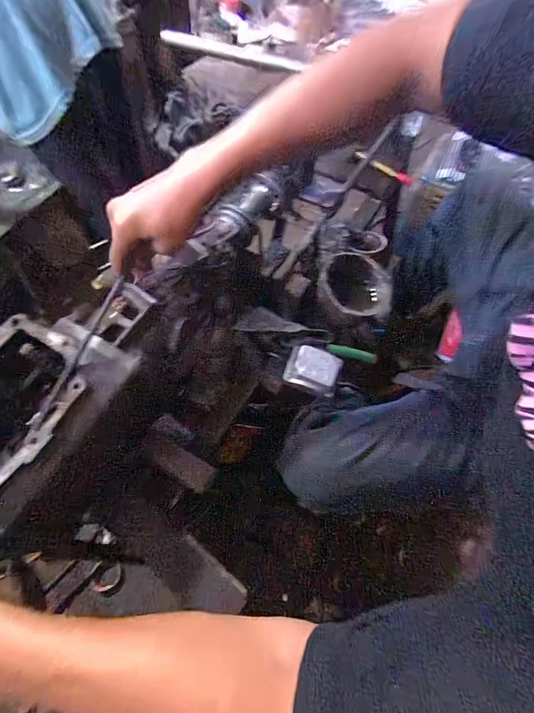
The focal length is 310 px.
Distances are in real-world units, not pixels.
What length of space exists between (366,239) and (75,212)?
109.6 cm

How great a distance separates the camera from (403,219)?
0.749 metres

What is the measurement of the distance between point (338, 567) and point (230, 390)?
13.10 inches

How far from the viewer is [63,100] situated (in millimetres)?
624

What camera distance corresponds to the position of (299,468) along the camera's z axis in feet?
1.811

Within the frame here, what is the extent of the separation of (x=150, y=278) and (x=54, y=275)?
1.092 m

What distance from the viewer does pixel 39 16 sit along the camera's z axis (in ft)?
1.802

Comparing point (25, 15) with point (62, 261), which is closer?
point (25, 15)

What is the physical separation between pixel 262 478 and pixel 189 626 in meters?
0.280

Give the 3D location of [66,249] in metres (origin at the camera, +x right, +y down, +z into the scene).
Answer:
(-0.790, -0.423, 1.237)

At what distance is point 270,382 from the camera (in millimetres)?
559

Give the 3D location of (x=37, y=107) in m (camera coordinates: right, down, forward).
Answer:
(-0.470, -0.509, 0.640)

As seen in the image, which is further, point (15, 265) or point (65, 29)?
point (15, 265)

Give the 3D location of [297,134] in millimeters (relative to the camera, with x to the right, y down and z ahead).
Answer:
(33, -236, 333)

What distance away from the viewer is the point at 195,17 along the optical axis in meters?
2.012

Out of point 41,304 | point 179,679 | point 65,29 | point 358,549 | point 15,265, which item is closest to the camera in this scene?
point 179,679

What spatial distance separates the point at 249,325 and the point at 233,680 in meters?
0.407

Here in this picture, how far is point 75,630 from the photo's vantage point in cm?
24.7

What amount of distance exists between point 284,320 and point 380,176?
45.1 centimetres

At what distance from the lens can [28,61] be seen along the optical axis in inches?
22.98

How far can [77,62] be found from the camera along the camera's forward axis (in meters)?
0.612

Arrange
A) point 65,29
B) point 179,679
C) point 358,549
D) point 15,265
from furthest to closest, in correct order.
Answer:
1. point 15,265
2. point 65,29
3. point 358,549
4. point 179,679

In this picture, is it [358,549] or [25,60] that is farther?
[25,60]
